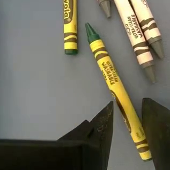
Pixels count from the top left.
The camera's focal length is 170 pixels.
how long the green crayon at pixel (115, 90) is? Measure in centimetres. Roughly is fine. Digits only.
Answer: 10
